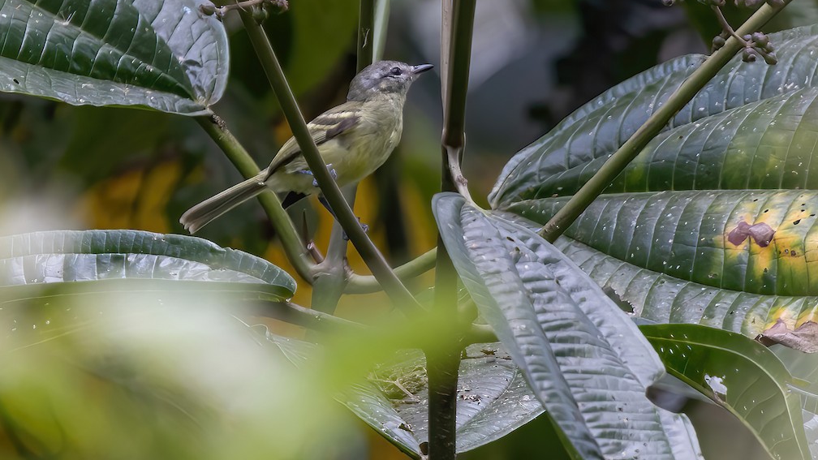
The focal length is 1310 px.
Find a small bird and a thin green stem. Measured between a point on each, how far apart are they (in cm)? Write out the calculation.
Small bird: pixel (335, 140), depth: about 54.6 cm
Thin green stem: pixel (264, 198), depth: about 41.9 cm
Gap across the image: about 3.1 cm
Depth gap = 54.6 - 41.9 = 12.7 cm
Total distance = sqrt(gap across the image^2 + depth gap^2) = sqrt(3.1^2 + 12.7^2) = 13.1 cm
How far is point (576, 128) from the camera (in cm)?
41.3
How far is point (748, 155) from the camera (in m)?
0.38
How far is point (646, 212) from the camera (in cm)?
38.9
